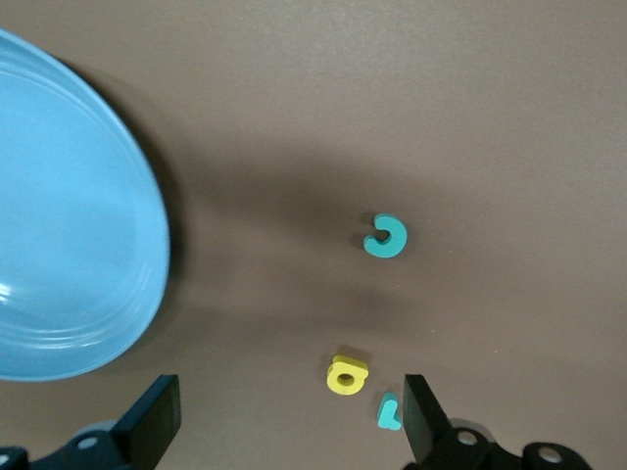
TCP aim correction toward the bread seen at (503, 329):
no bread in view
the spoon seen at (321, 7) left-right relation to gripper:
not found
